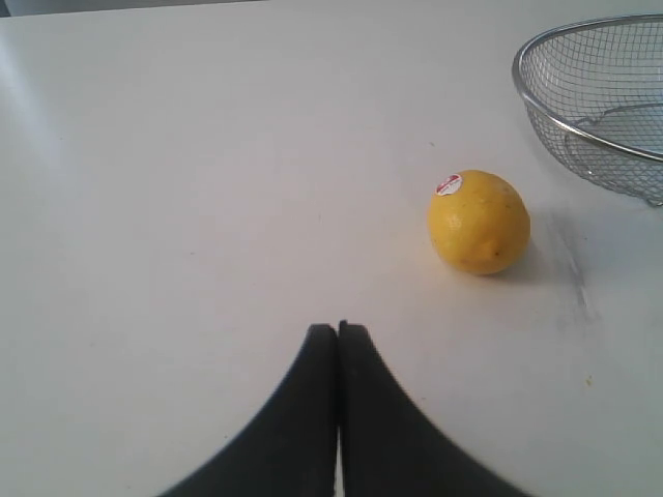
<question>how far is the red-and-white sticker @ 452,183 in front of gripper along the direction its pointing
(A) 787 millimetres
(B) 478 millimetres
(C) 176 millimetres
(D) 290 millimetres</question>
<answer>C</answer>
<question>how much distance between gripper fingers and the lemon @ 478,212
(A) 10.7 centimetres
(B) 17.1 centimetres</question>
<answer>B</answer>
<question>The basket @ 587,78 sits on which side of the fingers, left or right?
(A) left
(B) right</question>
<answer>B</answer>
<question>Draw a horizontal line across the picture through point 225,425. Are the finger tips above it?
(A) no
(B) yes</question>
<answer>B</answer>
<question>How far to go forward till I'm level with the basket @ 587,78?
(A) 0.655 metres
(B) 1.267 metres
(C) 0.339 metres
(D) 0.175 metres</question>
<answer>C</answer>
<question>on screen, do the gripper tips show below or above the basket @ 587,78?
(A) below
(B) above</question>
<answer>A</answer>
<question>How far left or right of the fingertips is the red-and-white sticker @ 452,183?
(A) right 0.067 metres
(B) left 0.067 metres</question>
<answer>A</answer>
